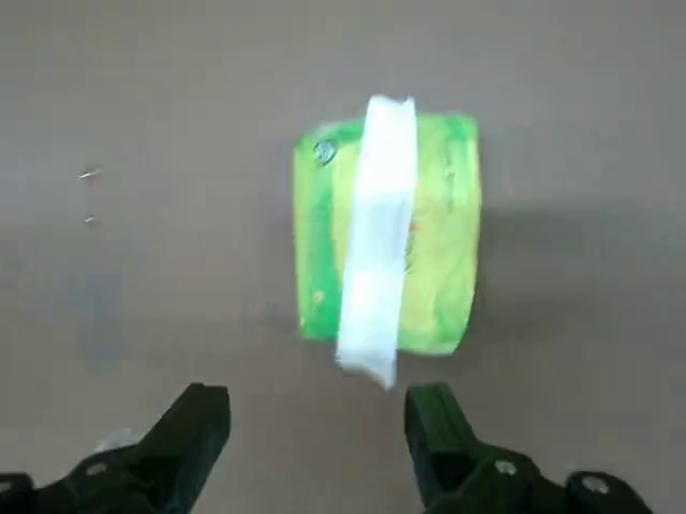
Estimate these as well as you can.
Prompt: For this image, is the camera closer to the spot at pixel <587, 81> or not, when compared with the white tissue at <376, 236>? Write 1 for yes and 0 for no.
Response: 0

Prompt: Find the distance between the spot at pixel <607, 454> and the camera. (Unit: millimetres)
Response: 283 mm.

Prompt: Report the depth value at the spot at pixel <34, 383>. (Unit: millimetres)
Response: 358 mm.

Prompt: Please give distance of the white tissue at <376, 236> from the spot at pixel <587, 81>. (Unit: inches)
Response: 6.8 in.

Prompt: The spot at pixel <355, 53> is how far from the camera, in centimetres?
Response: 27.2 cm.

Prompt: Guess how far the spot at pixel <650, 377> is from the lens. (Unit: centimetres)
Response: 27.1 cm.

